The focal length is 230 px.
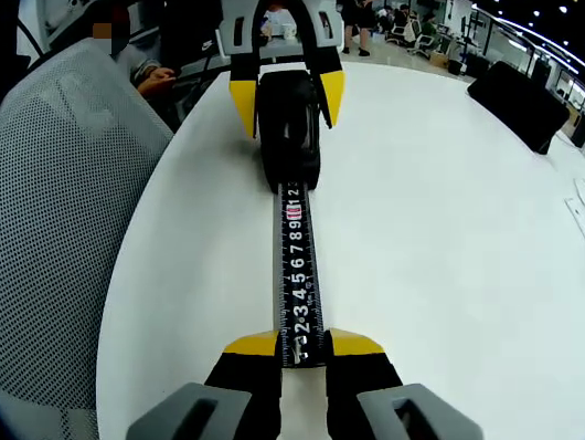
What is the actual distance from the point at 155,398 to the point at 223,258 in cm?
11.3

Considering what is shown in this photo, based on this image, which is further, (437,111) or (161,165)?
(437,111)

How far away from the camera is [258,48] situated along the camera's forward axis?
145 millimetres

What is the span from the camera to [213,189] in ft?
0.658

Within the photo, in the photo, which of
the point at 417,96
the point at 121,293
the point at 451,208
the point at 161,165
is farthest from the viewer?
the point at 417,96

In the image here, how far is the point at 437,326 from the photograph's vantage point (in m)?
0.118

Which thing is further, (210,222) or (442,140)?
(442,140)

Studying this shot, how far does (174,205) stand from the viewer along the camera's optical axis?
0.630 feet

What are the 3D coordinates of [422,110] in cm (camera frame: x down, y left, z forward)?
(-16.9, -19.7, 29.0)

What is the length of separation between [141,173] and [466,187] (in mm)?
363

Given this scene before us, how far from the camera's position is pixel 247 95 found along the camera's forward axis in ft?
0.523

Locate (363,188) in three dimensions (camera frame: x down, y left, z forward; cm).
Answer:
(-2.7, -6.0, 19.1)

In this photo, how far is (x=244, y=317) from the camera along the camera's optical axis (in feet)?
0.433

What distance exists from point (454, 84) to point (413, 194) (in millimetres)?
482

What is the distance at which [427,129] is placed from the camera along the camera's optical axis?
0.253 metres

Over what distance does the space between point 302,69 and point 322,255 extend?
16.46 inches

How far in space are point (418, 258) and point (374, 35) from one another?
5466 mm

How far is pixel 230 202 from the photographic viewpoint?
0.620 feet

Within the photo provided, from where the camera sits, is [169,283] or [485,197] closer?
[169,283]

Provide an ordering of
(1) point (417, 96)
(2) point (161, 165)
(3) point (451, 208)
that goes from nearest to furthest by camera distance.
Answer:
1. (3) point (451, 208)
2. (2) point (161, 165)
3. (1) point (417, 96)

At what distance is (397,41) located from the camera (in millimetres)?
3477

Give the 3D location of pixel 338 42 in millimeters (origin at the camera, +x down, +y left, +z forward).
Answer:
(-138, -35, 141)

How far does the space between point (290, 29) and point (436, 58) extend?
3994mm
